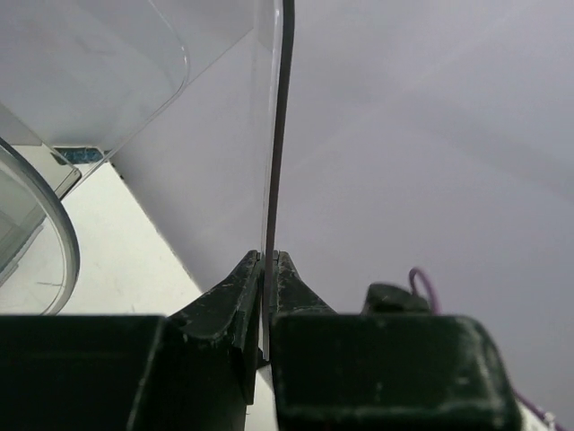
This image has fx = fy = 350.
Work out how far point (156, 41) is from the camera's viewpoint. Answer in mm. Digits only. 505
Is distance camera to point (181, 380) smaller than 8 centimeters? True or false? true
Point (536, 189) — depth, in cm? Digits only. 55.9
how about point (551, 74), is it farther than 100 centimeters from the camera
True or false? false
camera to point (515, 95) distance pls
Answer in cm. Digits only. 55.0
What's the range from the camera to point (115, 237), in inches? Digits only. 22.1
